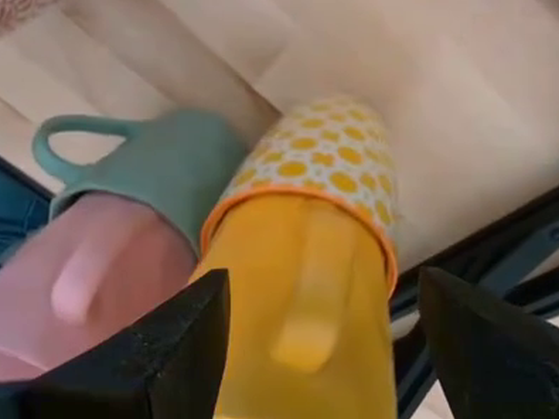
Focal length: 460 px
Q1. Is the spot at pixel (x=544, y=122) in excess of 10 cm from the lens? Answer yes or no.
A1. yes

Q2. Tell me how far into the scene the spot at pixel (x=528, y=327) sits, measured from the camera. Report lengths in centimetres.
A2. about 7.4 cm

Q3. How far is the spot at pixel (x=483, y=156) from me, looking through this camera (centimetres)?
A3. about 25.8 cm

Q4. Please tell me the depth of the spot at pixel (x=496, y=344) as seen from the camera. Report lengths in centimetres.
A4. about 7.4 cm

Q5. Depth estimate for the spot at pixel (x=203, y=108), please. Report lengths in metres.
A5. about 0.285 m

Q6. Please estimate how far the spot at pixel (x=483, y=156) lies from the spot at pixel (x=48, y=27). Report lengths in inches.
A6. about 10.6 in

